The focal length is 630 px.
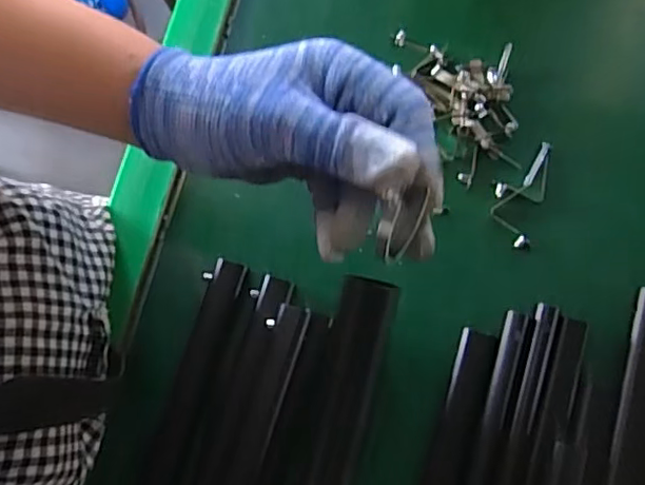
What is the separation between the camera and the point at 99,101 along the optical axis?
0.303 metres

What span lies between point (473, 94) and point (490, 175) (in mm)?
61

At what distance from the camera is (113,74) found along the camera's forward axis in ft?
0.956

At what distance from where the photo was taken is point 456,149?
46.2 cm

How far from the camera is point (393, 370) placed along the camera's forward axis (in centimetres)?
43.7

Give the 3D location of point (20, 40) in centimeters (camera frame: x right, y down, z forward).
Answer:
(-13.9, -9.3, 28.8)

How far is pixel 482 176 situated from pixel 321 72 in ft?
0.737

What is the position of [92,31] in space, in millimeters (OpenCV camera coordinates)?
(-106, -98, 289)

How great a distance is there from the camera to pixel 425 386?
0.428m

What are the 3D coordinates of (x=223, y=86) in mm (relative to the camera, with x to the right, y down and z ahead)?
(-41, -65, 263)

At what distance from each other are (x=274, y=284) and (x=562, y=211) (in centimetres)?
21.2

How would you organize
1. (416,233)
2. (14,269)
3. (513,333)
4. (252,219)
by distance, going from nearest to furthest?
(416,233) → (14,269) → (513,333) → (252,219)

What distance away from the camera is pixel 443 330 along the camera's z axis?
43.0cm

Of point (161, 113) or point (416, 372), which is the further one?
point (416, 372)

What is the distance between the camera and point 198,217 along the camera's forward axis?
629mm

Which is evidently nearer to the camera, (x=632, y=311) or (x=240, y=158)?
(x=240, y=158)

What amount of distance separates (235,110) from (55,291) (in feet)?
0.580

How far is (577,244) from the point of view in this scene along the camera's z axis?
0.441 metres

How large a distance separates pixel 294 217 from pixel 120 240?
8.45 inches

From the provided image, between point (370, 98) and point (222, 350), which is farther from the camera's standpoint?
point (222, 350)

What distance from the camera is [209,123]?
0.868 ft

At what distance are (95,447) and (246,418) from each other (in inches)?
3.78

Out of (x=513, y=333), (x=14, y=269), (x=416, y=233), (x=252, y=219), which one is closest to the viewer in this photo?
(x=416, y=233)
